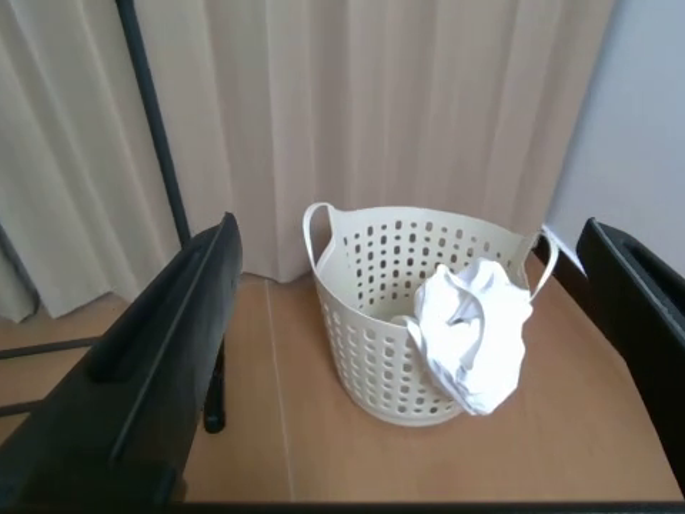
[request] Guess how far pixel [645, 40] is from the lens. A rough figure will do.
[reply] 0.94 metres
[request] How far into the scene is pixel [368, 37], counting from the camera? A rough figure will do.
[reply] 0.95 metres
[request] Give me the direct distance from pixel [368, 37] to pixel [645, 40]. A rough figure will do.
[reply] 0.59 metres
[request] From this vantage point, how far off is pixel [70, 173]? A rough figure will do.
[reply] 1.01 metres
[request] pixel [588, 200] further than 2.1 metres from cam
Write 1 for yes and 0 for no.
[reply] 0
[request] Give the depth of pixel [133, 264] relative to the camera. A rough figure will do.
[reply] 1.17 metres
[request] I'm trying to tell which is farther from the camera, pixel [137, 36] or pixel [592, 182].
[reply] pixel [592, 182]
